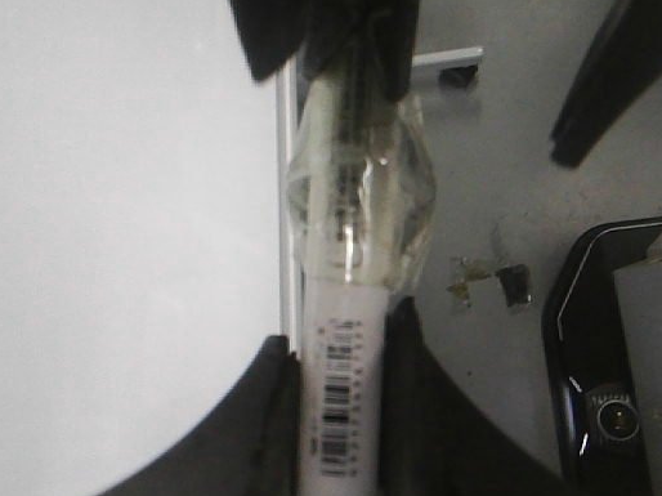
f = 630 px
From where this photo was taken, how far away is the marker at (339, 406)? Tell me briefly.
10.6 centimeters from the camera.

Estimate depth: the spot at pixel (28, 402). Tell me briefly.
29.9 centimeters or so.

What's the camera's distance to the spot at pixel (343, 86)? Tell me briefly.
11.0 centimeters from the camera.

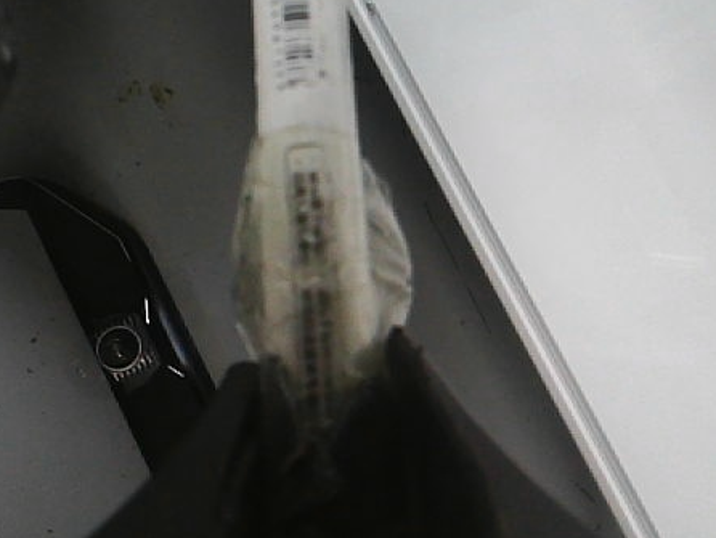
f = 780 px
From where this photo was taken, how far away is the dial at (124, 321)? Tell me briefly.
89.8 centimeters from the camera.

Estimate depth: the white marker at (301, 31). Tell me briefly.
11.8 centimeters or so.

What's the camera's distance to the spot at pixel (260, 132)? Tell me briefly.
11.8 centimeters from the camera.

